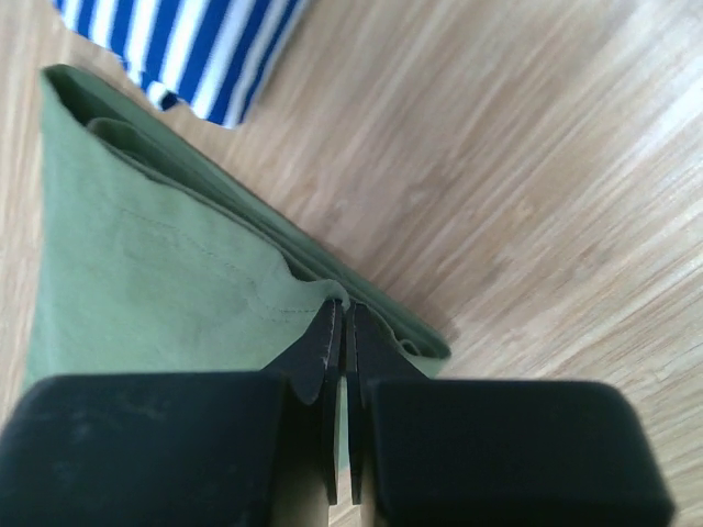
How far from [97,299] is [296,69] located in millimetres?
152

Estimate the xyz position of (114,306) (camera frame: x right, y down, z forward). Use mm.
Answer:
(-115, 21, 205)

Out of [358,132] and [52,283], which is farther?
[52,283]

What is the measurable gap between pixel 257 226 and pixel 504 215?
86mm

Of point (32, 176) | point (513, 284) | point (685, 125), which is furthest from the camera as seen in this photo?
point (32, 176)

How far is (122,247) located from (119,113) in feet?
0.184

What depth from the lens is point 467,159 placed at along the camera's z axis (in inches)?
4.89

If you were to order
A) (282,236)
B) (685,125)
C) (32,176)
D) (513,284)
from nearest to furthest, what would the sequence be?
(685,125)
(513,284)
(282,236)
(32,176)

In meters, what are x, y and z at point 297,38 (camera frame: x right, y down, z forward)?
(-0.017, -0.068, 0.130)

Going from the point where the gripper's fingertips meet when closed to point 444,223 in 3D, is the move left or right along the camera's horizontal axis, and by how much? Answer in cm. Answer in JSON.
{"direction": "right", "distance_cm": 3.1}

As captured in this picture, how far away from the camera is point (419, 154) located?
0.423ft

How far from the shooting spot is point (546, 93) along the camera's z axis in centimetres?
11.1

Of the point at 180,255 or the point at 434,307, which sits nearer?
the point at 434,307

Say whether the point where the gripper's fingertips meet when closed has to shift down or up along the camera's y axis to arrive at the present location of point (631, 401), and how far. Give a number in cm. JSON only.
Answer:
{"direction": "down", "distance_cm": 2.5}

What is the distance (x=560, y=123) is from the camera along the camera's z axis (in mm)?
112

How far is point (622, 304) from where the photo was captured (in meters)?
0.123

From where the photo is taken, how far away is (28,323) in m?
0.254

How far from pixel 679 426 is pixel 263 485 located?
146 mm

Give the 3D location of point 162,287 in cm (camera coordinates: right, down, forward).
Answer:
(-8.3, 1.0, 18.7)

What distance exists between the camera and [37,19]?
0.542ft

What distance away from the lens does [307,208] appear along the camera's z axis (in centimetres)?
15.0

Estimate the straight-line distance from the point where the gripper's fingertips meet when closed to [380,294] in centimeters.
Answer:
1.4

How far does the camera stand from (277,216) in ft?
0.510

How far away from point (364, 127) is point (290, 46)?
0.034m

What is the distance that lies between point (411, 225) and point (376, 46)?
0.176 ft

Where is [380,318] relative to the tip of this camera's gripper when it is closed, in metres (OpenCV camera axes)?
(0.012, 0.002, 0.001)
